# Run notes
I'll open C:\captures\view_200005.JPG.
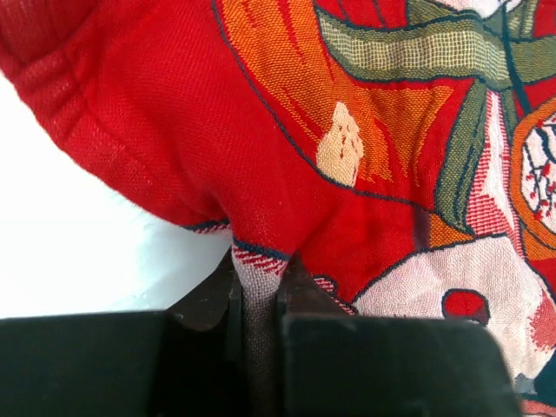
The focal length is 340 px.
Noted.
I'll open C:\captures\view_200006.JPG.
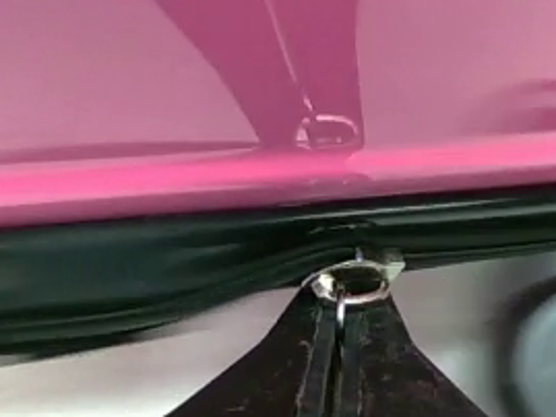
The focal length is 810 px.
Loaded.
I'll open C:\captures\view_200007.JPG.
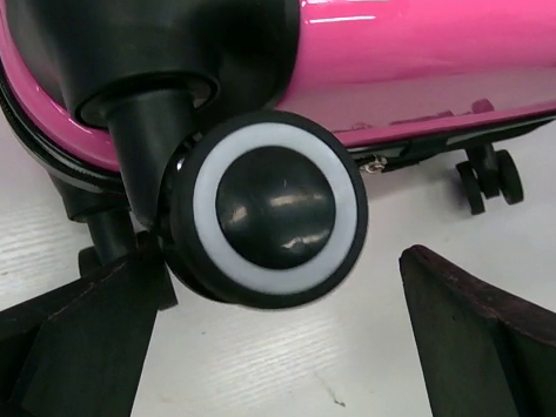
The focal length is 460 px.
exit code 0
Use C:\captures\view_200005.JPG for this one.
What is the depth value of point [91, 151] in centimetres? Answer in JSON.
{"value_cm": 12.3}
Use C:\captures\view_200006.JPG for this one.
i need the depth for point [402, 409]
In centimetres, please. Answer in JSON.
{"value_cm": 8.8}
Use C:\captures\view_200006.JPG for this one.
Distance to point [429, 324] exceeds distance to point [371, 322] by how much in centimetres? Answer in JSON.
{"value_cm": 12.1}
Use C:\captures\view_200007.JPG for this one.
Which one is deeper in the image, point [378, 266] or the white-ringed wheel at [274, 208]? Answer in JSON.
{"value": "point [378, 266]"}
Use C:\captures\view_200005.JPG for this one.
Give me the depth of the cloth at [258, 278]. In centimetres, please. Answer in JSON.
{"value_cm": 10.3}
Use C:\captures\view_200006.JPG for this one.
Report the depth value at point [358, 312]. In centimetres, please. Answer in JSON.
{"value_cm": 12.6}
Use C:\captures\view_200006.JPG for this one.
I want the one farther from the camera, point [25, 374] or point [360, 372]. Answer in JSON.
{"value": "point [25, 374]"}
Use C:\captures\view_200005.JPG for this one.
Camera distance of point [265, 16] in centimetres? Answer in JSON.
{"value_cm": 12.9}
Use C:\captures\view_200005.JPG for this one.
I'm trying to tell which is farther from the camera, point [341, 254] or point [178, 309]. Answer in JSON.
{"value": "point [341, 254]"}
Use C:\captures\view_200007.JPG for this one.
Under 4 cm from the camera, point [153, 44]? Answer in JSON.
{"value": false}
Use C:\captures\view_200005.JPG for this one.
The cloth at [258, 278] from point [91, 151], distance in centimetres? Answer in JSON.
{"value_cm": 7.8}
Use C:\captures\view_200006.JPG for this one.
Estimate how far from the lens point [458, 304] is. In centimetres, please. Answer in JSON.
{"value_cm": 24.1}
